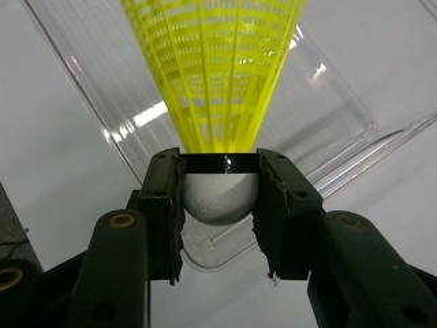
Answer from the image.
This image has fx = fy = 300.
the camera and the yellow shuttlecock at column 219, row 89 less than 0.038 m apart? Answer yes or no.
no
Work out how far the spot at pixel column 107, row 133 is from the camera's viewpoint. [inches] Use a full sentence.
Measured from the camera, the spot at pixel column 107, row 133 is 8 in away.
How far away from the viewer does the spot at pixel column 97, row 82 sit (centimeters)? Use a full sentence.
The spot at pixel column 97, row 82 appears at a camera distance of 20 cm.
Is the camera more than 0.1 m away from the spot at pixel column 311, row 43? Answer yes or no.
yes
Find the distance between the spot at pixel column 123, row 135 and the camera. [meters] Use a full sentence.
The spot at pixel column 123, row 135 has a depth from the camera of 0.19 m.
